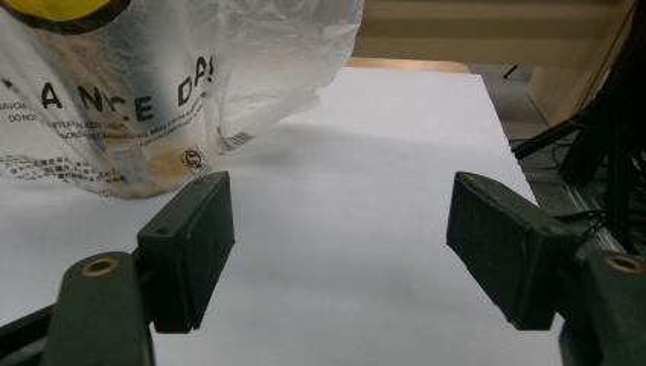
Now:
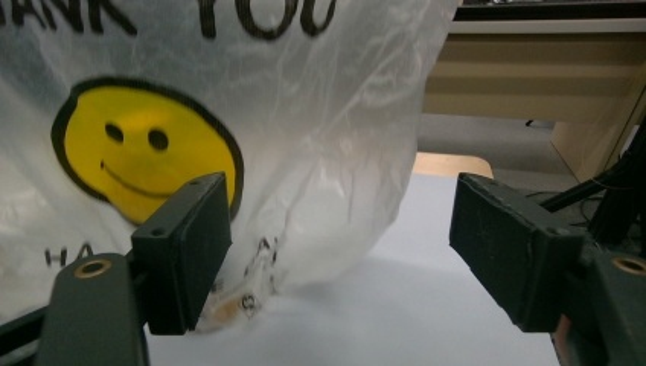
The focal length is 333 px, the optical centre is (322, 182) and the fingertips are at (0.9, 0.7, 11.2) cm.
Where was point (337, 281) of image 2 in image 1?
[294, 151]
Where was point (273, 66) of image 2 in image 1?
out of view
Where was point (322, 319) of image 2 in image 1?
[278, 181]
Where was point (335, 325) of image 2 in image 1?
[294, 186]
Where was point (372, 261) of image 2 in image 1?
[336, 135]
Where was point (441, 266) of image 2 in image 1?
[414, 138]
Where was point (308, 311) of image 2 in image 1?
[262, 175]
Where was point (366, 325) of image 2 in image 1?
[327, 185]
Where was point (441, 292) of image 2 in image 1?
[413, 158]
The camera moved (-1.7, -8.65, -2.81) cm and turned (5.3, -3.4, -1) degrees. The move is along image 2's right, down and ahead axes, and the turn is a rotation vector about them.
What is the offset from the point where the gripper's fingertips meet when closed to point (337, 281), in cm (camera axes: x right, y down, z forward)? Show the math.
In image 1: (294, 151)
Lens distortion: small
With the camera's turn undone = (294, 151) rotated by (-5.3, 3.4, 1) degrees = (314, 182)
Parallax in y = 182 - 281 = -99 px
Pixels from centre = 182 - 182 = 0 px
Depth = (focal length × move down - pixels from centre × move ahead) / parallax = (333 × (-8.65) - 0 × (-2.81)) / (-99) = (-2880.45 - 0) / (-99) = -2880.45 / (-99) = 29.1 cm
Right of the camera = (x - centre x) × depth / focal length = (337 - 322) × 29.1 / 333 = 1.3 cm
Down from the camera = (y - centre y) × depth / focal length = (281 - 182) × 29.1 / 333 = 8.7 cm
From the fingertips = (right, down, depth) - fingertips = (1.3, 8.7, 29.1) - (0.9, 0.7, 11.2) = (0.4, 8.0, 17.9) cm
Between the fingers? no
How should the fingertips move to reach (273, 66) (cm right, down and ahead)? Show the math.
In image 1: out of view, so can't triangulate
Depth by eye ≈ 14.9 cm
Right of the camera = (x - centre x) × depth / focal length = (273 - 322) × 14.9 / 333 = -2.2 cm
Down from the camera = (y - centre y) × depth / focal length = (66 - 182) × 14.9 / 333 = -5.2 cm
From the fingertips = (right, down, depth) - fingertips = (-2.2, -5.2, 14.9) - (0.9, 0.7, 11.2) = (-3.1, -5.9, 3.7) cm
Between the fingers? no
